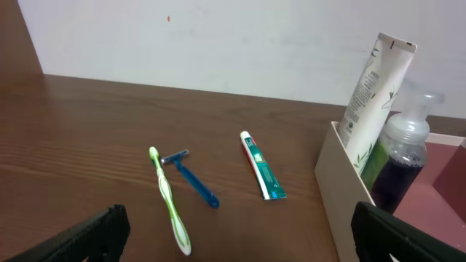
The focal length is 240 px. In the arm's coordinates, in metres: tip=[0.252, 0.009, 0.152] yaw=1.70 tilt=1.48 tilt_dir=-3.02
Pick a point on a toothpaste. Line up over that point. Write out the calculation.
Toothpaste: at (272, 191)
Where the gripper would land: below the picture
Offset right in the picture ≈ 0.067 m
Offset up in the picture ≈ 0.169 m
Picture right, in the arm's axes = (cos(yaw), sin(yaw)) = (cos(1.70), sin(1.70)) = (-0.129, 0.992)
Picture up, in the arm's axes = (-sin(yaw), cos(yaw)) = (-0.992, -0.129)
Move = offset right × picture right + offset up × picture up = 0.067 × (-0.129, 0.992) + 0.169 × (-0.992, -0.129) = (-0.176, 0.045) m
Goal = tip + move = (0.252, 0.009) + (-0.176, 0.045) = (0.076, 0.054) m
Length of the move = √((-0.176)² + 0.045²) = 0.182 m
Already lined up (within 0.02 m)? 0.182 ≥ 0.02, so no
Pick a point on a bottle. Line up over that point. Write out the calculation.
Bottle: at (397, 160)
Where the gripper would land: below the picture
Offset right in the picture ≈ 0.194 m
Offset up in the picture ≈ 0.149 m
Picture right, in the arm's axes = (cos(yaw), sin(yaw)) = (cos(1.70), sin(1.70)) = (-0.129, 0.992)
Picture up, in the arm's axes = (-sin(yaw), cos(yaw)) = (-0.992, -0.129)
Move = offset right × picture right + offset up × picture up = 0.194 × (-0.129, 0.992) + 0.149 × (-0.992, -0.129) = (-0.173, 0.173) m
Goal = tip + move = (0.252, 0.009) + (-0.173, 0.173) = (0.079, 0.182) m
Length of the move = √((-0.173)² + 0.173²) = 0.245 m
Already lined up (within 0.02 m)? 0.245 ≥ 0.02, so no
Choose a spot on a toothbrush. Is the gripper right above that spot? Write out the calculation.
Toothbrush: at (180, 233)
Where the gripper would land: below the picture
Offset right in the picture ≈ -0.043 m
Offset up in the picture ≈ 0.096 m
Picture right, in the arm's axes = (cos(yaw), sin(yaw)) = (cos(1.70), sin(1.70)) = (-0.129, 0.992)
Picture up, in the arm's axes = (-sin(yaw), cos(yaw)) = (-0.992, -0.129)
Move = offset right × picture right + offset up × picture up = -0.043 × (-0.129, 0.992) + 0.096 × (-0.992, -0.129) = (-0.090, -0.055) m
Goal = tip + move = (0.252, 0.009) + (-0.090, -0.055) = (0.162, -0.046) m
Length of the move = √((-0.090)² + (-0.055)²) = 0.105 m
Lined up (within 0.02 m)? 0.105 ≥ 0.02, so no
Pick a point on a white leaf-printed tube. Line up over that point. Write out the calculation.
White leaf-printed tube: at (392, 54)
Where the gripper would land: below the picture
Offset right in the picture ≈ 0.160 m
Offset up in the picture ≈ 0.187 m
Picture right, in the arm's axes = (cos(yaw), sin(yaw)) = (cos(1.70), sin(1.70)) = (-0.129, 0.992)
Picture up, in the arm's axes = (-sin(yaw), cos(yaw)) = (-0.992, -0.129)
Move = offset right × picture right + offset up × picture up = 0.160 × (-0.129, 0.992) + 0.187 × (-0.992, -0.129) = (-0.206, 0.135) m
Goal = tip + move = (0.252, 0.009) + (-0.206, 0.135) = (0.046, 0.144) m
Length of the move = √((-0.206)² + 0.135²) = 0.246 m
Already lined up (within 0.02 m)? 0.246 ≥ 0.02, so no
